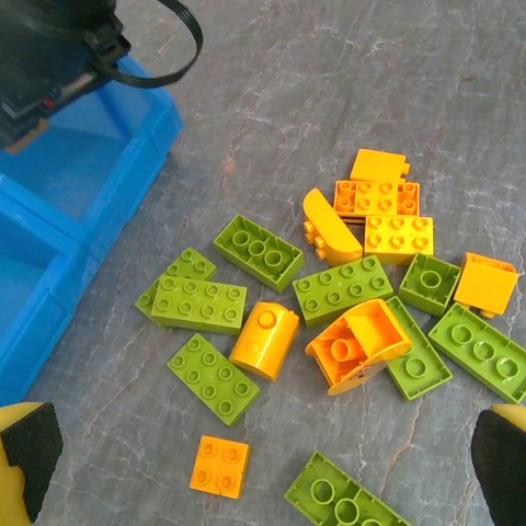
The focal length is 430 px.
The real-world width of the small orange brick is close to 0.03 m.
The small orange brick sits 0.27 m from the camera.
